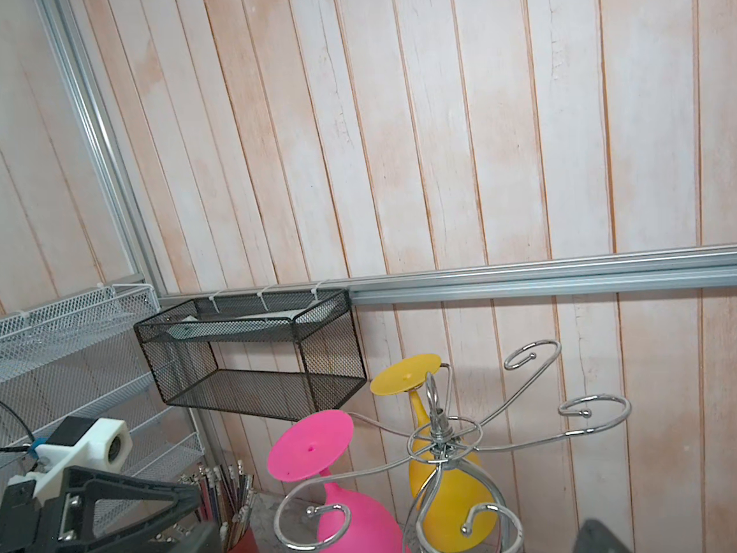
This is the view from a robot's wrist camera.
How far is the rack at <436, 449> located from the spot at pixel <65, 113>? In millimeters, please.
811 mm.
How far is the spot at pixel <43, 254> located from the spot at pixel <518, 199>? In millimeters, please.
730 mm.
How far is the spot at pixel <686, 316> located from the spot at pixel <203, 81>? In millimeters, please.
702 mm.
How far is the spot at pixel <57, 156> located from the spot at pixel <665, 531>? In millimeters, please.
1024 mm.
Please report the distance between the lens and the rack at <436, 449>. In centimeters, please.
30.5 cm.
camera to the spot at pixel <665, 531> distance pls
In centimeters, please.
47.5 cm.
